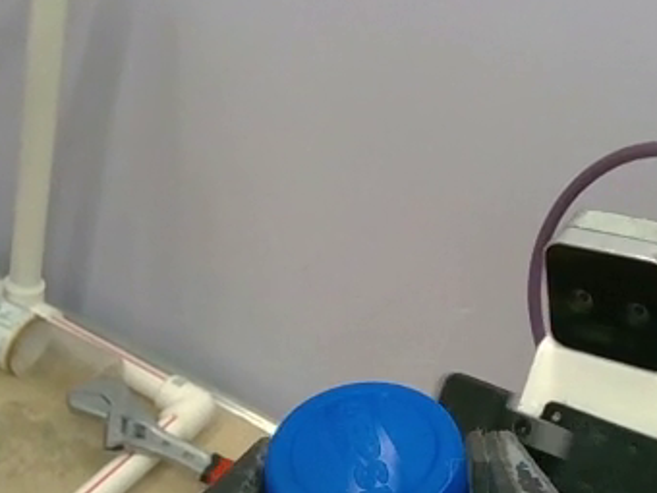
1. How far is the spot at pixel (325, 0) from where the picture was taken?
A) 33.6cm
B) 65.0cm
B) 65.0cm
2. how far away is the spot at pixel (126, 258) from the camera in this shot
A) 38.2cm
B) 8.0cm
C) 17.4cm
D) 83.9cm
D) 83.9cm
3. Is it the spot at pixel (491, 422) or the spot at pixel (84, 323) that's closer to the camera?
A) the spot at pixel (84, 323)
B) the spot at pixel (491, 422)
B) the spot at pixel (491, 422)
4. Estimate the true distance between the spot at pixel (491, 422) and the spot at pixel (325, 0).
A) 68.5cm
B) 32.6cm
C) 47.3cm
C) 47.3cm
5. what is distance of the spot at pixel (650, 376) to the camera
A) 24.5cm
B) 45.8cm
A) 24.5cm
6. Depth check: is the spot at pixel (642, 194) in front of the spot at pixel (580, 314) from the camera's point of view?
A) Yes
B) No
B) No
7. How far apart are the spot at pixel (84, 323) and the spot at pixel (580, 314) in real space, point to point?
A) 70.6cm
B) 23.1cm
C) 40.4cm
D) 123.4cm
A) 70.6cm
